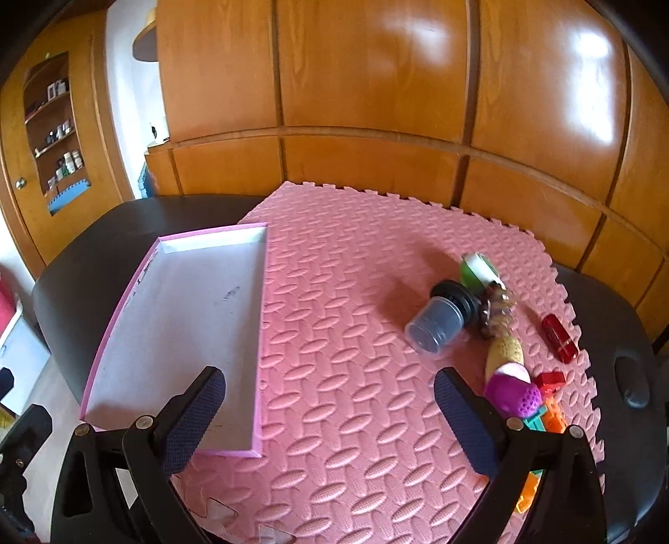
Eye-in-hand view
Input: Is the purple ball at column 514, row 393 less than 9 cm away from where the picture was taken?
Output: no
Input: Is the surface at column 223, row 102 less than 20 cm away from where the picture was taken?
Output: no
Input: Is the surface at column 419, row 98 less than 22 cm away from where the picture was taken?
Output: no
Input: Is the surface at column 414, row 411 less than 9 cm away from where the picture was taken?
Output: no
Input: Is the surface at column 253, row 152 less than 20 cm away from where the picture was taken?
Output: no
